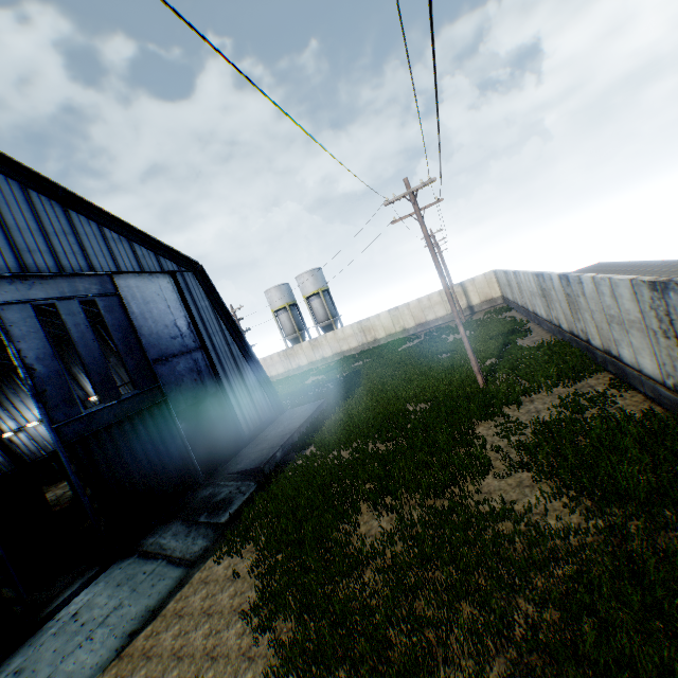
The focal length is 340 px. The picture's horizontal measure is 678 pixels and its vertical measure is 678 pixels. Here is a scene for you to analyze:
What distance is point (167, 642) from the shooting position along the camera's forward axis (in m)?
8.06

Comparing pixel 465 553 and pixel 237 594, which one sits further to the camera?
pixel 237 594

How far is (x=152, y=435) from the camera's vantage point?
1452cm

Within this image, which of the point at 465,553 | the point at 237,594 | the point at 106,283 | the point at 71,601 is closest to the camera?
the point at 465,553

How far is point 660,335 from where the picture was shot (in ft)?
26.2

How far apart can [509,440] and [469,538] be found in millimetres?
3838

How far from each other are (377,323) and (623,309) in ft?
103

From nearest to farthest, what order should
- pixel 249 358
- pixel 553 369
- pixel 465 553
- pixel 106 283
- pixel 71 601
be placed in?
pixel 465 553 < pixel 71 601 < pixel 553 369 < pixel 106 283 < pixel 249 358

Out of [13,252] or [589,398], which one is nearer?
[589,398]

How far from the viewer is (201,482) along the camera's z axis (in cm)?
1565

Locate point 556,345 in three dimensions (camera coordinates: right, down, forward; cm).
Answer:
(1025, 32, 1596)

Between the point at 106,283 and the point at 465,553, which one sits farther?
the point at 106,283

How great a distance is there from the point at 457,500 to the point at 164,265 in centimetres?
1794

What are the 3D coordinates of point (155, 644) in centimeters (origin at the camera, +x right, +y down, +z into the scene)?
(-442, 735, 816)

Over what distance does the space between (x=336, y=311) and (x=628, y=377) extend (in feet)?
139

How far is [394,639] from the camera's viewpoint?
604cm

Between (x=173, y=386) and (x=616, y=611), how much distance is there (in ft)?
55.0

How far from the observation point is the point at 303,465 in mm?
14539

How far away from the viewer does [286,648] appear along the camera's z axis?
631 cm

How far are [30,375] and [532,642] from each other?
49.0 ft

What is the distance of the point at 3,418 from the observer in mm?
31344

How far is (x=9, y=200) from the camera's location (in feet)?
41.5

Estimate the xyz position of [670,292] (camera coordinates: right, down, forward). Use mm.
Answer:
(6878, -957, 7043)
